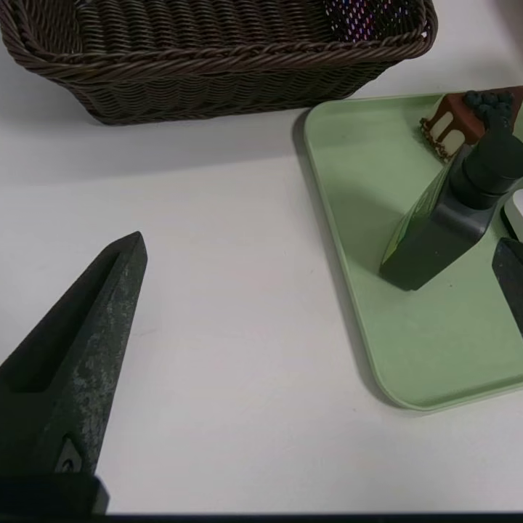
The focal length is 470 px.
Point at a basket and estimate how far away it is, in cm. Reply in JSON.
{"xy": [157, 60], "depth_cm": 29.1}
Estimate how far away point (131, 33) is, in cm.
40.7
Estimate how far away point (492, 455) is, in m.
0.329
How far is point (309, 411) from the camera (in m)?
0.321
